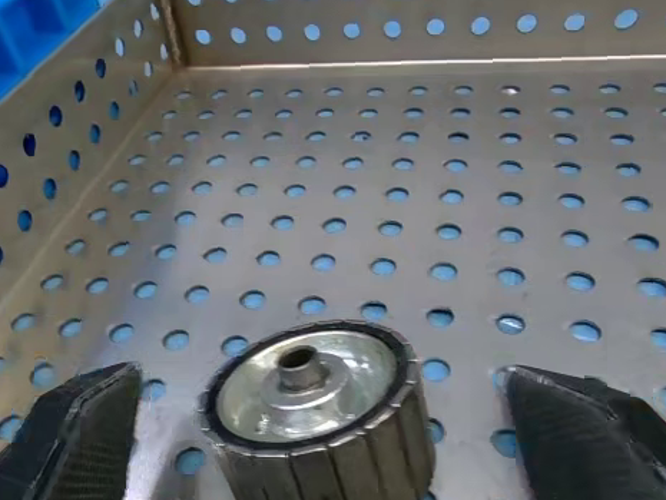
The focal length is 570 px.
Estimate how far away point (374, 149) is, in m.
0.172
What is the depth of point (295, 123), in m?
0.189
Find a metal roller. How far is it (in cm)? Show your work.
Position in the image: (315, 421)
Opposite edges: (224, 469), (423, 403)
Span in pixels = sqrt((423 - 224)**2 + (469 - 403)**2) = 210 px
Physical span ~ 3.2 cm
Depth = focal length * physical span / span in pixels = 570 * 3.2 / 210 = 8.7 cm
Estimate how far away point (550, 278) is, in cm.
12.7
